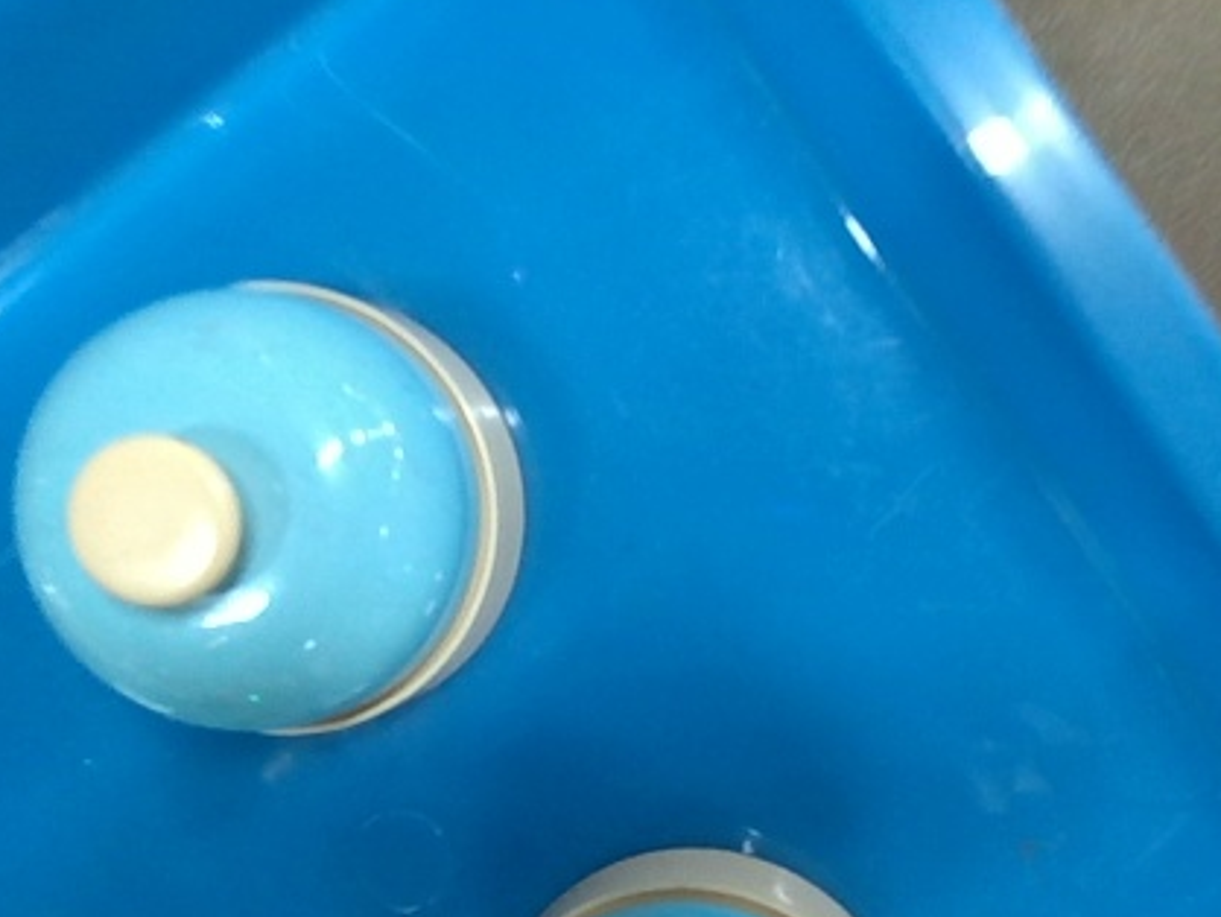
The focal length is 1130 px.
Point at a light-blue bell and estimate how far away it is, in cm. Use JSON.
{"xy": [273, 489], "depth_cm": 13.2}
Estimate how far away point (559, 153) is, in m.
0.17
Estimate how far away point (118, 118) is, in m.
0.16
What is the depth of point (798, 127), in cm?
16.3
